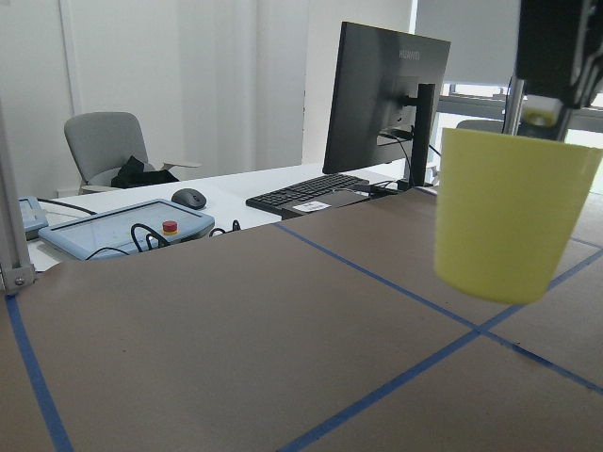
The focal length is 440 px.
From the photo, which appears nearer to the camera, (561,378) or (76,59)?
(561,378)

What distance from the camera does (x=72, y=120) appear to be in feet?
5.666

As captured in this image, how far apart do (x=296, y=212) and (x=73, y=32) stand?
1.835m

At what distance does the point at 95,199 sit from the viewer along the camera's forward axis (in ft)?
3.760

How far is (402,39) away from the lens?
3.329 ft

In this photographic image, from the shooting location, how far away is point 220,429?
339 mm

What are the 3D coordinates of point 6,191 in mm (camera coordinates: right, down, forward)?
(-324, -40, 478)

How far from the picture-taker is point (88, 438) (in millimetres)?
325

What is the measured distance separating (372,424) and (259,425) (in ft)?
0.296

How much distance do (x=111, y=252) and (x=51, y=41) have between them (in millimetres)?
1790

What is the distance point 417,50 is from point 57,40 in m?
1.817

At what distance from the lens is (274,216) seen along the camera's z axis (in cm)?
110.5

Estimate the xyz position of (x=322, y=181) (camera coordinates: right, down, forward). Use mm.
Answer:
(66, -147, 1375)

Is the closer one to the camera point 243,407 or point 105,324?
point 243,407

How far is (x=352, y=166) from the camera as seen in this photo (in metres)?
1.038

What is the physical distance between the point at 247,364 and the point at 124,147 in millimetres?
1815

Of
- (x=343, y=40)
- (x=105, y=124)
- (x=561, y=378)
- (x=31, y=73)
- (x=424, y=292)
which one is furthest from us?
(x=31, y=73)

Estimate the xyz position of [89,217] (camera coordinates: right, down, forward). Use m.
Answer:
(-0.464, -0.024, 0.955)

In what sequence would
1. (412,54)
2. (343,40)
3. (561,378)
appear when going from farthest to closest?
(412,54) → (343,40) → (561,378)

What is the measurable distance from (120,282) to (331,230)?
1.149 ft

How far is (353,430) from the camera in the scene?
344mm

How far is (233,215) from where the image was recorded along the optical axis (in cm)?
109.9

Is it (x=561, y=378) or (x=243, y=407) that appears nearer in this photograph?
(x=243, y=407)
